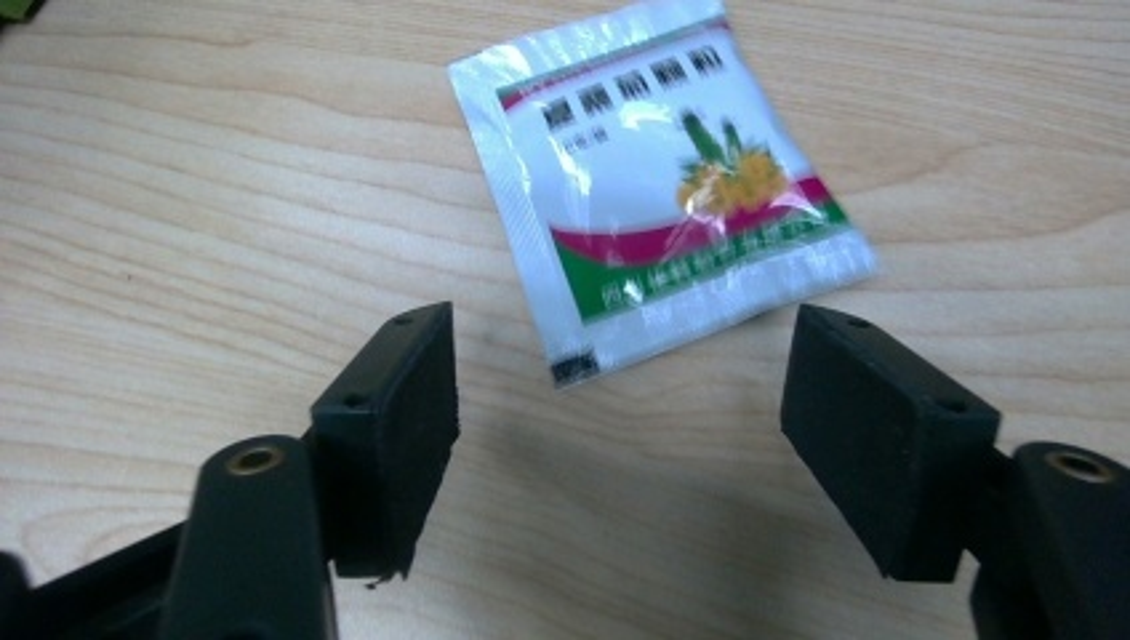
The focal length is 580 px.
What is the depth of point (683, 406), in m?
0.114
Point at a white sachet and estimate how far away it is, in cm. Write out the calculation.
Location: (659, 188)
Opposite edges: (505, 225), (784, 128)
Size in the image = sqrt((784 - 505)^2 + (225 - 128)^2) = 295 px
Real size ≈ 6.8 cm
Distance = focal length * real size / size in the image = 580 * 6.8 / 295 = 13.4 cm
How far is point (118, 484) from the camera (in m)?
0.118
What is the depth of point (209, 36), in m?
0.163
